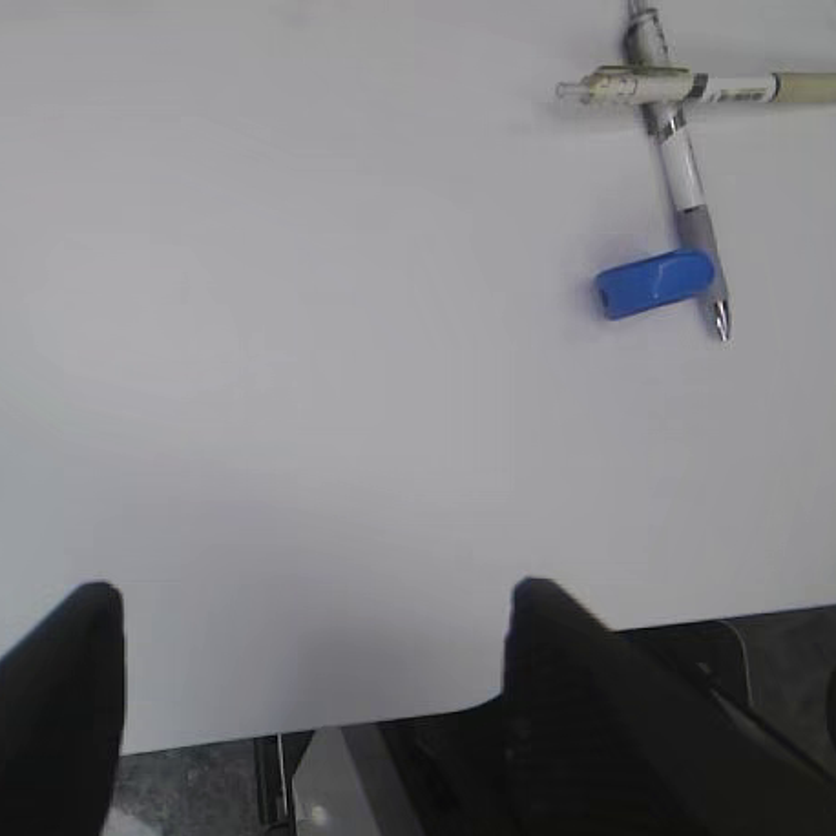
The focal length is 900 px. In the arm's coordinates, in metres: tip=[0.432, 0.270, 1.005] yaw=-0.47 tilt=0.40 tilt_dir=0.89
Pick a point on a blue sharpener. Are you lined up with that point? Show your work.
Blue sharpener: pixel (636, 287)
Spot straight below the gripper: (252, 500)
Gap right in the picture: about 0.143 m
Gap up in the picture: about 0.084 m
Picture right, in the arm's axes = (cos(yaw), sin(yaw)) = (cos(-0.47), sin(-0.47)) = (0.892, -0.453)
Picture up, in the arm's axes = (-sin(yaw), cos(yaw)) = (0.453, 0.892)
Move = gap right * picture right + gap up * picture up = 0.143 * (0.892, -0.453) + 0.084 * (0.453, 0.892) = (0.166, 0.010) m
Goal = tip + move = (0.432, 0.270) + (0.166, 0.010) = (0.598, 0.280) m
Distance to move = sqrt(0.166^2 + 0.010^2) = 0.166 m
Lined up (within 0.02 m)? 0.166 >= 0.02, so no
